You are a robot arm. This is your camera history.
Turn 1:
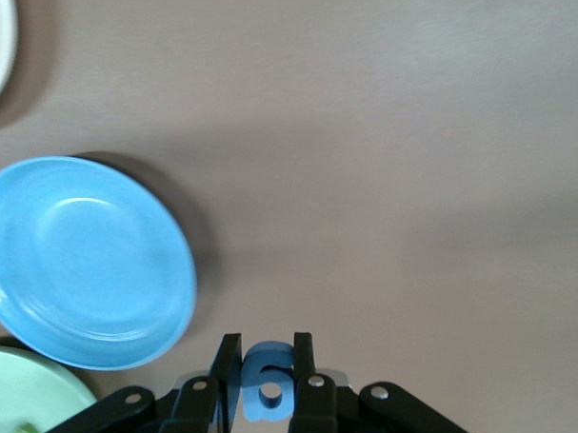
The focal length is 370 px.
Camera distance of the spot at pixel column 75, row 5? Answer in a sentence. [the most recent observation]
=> The spot at pixel column 75, row 5 sits about 0.269 m away.
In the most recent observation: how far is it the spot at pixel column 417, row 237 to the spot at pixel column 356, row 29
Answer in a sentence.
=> The distance is about 0.166 m.
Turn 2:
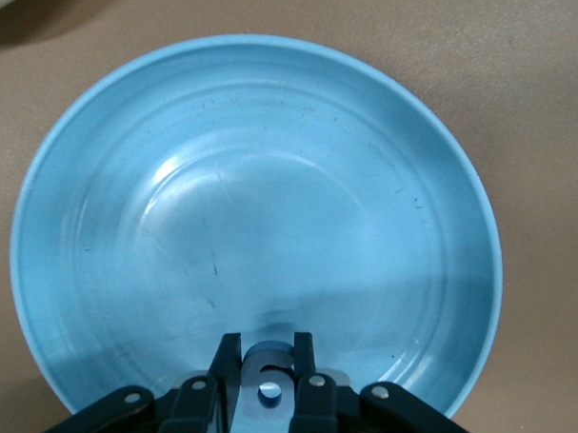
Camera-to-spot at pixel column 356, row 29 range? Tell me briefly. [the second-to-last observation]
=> 0.258 m, roughly.
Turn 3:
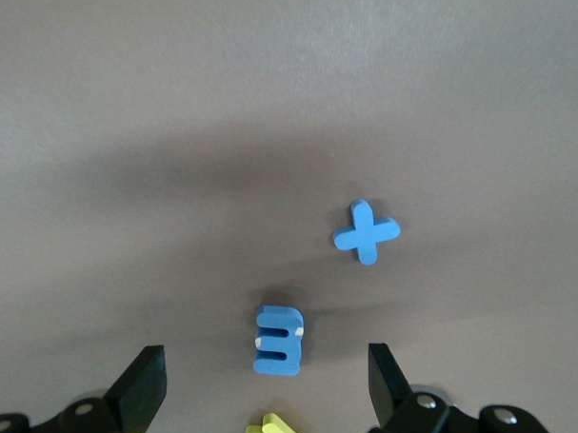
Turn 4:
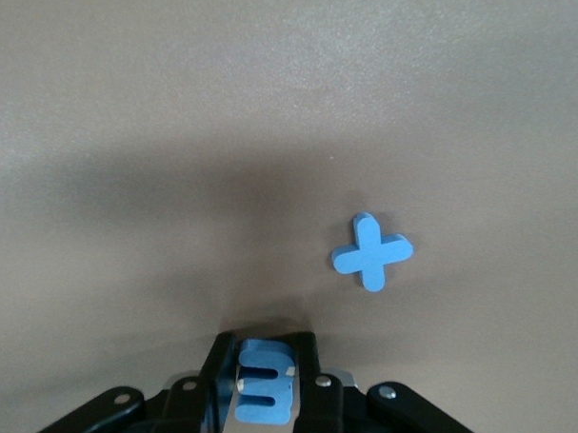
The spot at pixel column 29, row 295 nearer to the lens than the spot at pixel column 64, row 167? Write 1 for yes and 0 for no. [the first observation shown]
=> 0
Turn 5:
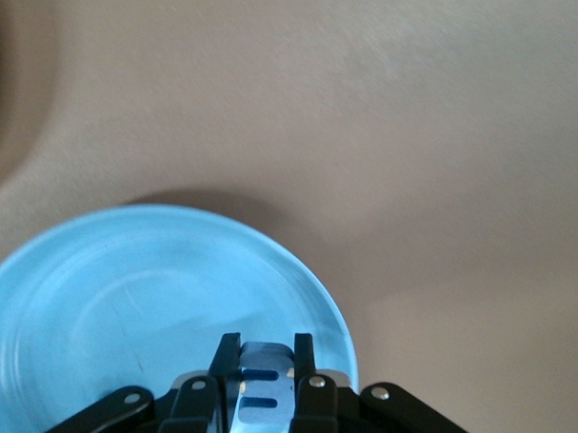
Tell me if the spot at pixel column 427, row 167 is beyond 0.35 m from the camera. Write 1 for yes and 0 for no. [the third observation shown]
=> 0
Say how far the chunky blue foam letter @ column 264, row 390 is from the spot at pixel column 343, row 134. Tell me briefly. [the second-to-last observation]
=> Approximately 0.107 m.
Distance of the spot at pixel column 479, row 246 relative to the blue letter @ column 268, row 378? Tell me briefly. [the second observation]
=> Just about 0.097 m.
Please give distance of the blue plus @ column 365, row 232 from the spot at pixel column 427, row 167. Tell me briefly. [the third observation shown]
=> Estimated: 0.040 m.
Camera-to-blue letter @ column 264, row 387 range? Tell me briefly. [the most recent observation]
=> Close to 0.143 m.
